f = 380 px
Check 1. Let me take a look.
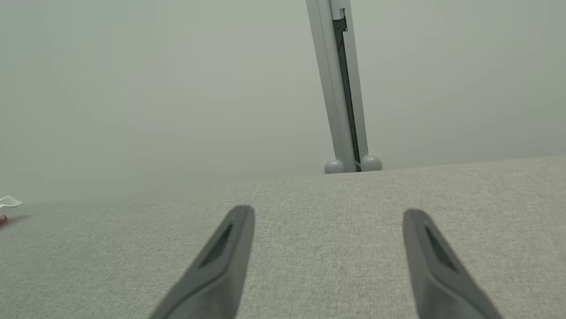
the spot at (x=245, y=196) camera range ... 41 centimeters.
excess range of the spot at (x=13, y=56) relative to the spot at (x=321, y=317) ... 58 centimeters.
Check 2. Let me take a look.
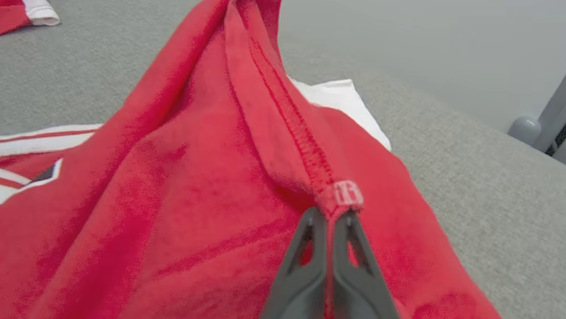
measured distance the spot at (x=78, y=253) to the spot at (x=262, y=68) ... 10 centimeters.
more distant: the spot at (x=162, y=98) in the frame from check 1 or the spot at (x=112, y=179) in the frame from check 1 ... The spot at (x=112, y=179) in the frame from check 1.
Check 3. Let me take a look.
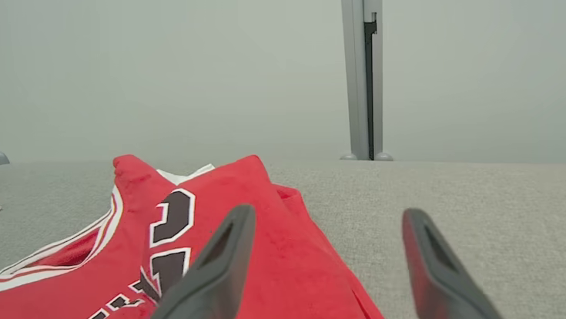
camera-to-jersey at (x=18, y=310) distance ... 26 centimeters.
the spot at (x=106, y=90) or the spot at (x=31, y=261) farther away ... The spot at (x=106, y=90).
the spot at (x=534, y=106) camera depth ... 59 centimeters.
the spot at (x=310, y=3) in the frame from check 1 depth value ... 60 centimeters.
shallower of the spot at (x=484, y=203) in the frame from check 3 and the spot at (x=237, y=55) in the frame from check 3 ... The spot at (x=484, y=203) in the frame from check 3.
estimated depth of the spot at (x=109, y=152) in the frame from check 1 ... 84 centimeters.
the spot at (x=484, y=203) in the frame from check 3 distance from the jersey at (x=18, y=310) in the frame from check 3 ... 36 centimeters.
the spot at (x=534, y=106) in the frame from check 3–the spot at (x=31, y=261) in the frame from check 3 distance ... 70 centimeters.
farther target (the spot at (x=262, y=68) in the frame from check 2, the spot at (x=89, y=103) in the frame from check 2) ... The spot at (x=89, y=103) in the frame from check 2.
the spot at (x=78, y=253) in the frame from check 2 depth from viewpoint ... 13 centimeters.
